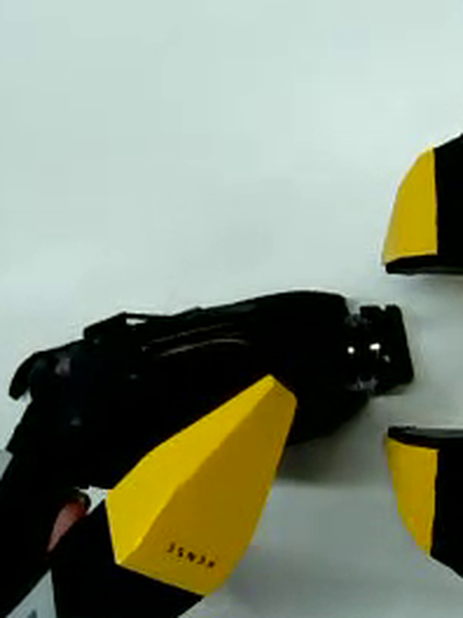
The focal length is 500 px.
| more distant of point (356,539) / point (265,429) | Point (356,539) |
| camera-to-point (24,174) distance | 12.3 inches |
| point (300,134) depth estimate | 6.9 inches |
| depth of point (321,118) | 6.6 inches |
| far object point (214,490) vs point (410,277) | Point (410,277) |
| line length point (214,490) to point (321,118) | 5.2 inches |
